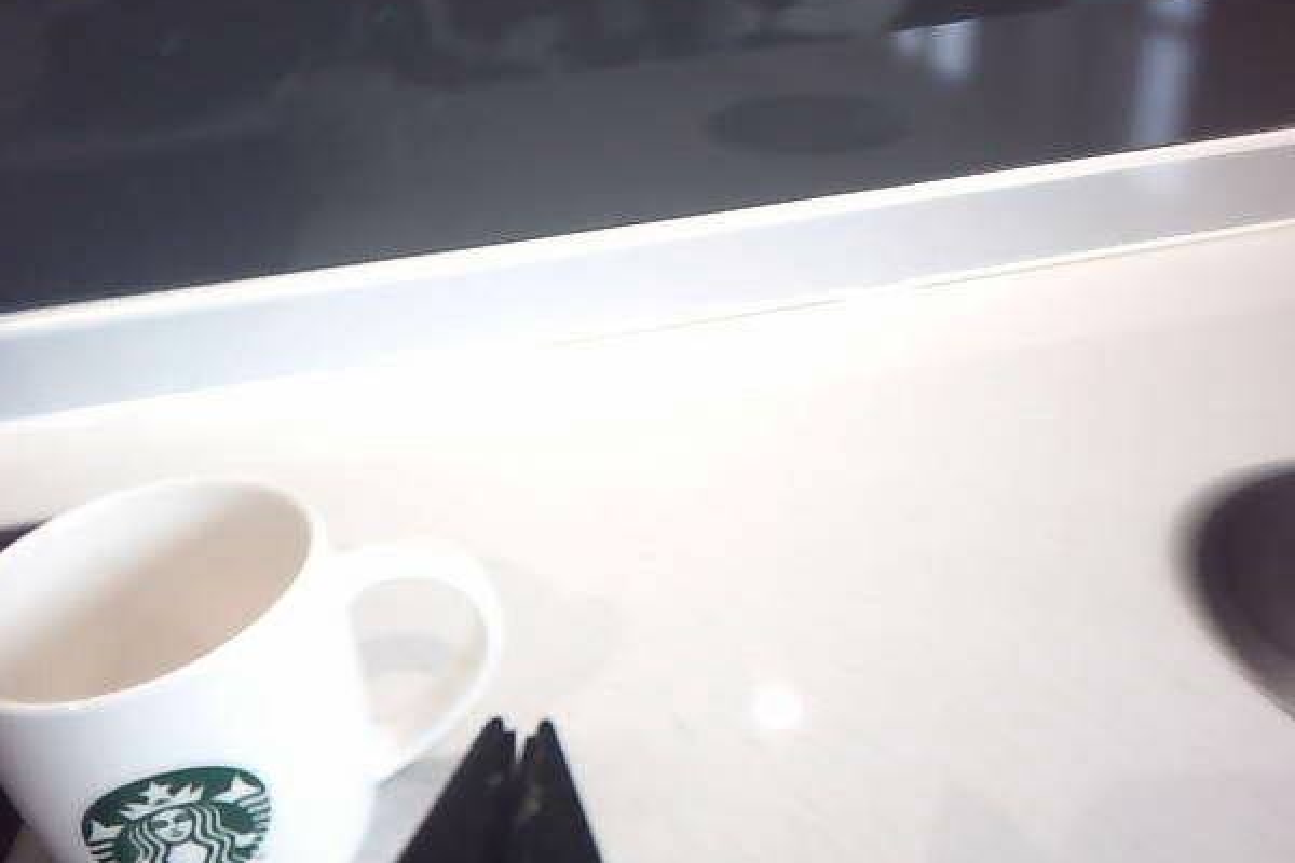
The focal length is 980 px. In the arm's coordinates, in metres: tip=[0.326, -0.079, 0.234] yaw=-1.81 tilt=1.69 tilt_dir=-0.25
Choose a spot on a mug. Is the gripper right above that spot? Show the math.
Mug: at (117, 745)
Where the gripper would land: below the picture
Error right in the picture: about -0.109 m
Error up in the picture: about 0.087 m
Picture right, in the arm's axes = (cos(yaw), sin(yaw)) = (cos(-1.81), sin(-1.81)) = (-0.237, -0.972)
Picture up, in the arm's axes = (-sin(yaw), cos(yaw)) = (0.972, -0.237)
Move = error right * picture right + error up * picture up = -0.109 * (-0.237, -0.972) + 0.087 * (0.972, -0.237) = (0.110, 0.085) m
Target = tip + move = (0.326, -0.079) + (0.110, 0.085) = (0.436, 0.006) m
Distance to move = sqrt(0.110^2 + 0.085^2) = 0.139 m
Lined up (within 0.02 m)? 0.139 >= 0.02, so no
